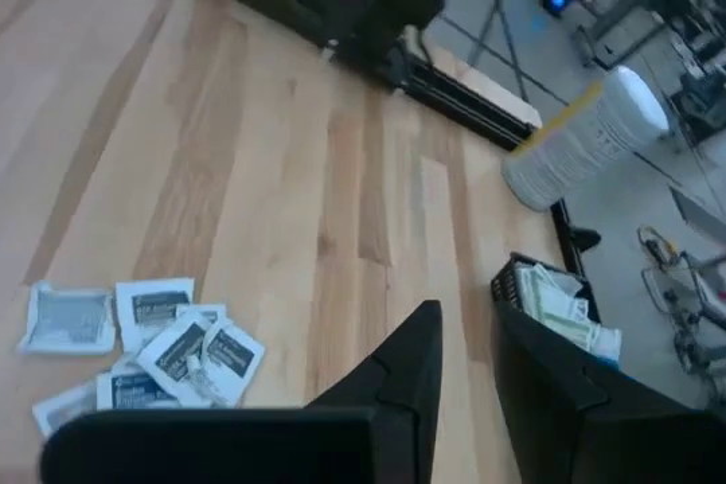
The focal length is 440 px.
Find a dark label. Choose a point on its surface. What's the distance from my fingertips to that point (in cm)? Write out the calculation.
Where the fingertips would meet: pixel (467, 318), depth: about 10.9 cm
Dark label: pixel (226, 350), depth: about 30.5 cm
Ahead = object depth - fingertip depth = 30.5 - 10.9 = 19.6 cm
Right of the fingertips: about -15.1 cm
Down from the fingertips: about 5.6 cm
Distance = sqrt(ahead^2 + right^2 + down^2) = sqrt(19.6^2 + (-15.1)^2 + 5.6^2) = 25.4 cm
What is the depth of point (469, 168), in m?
0.632
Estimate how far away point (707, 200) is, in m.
4.686
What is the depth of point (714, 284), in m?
3.368
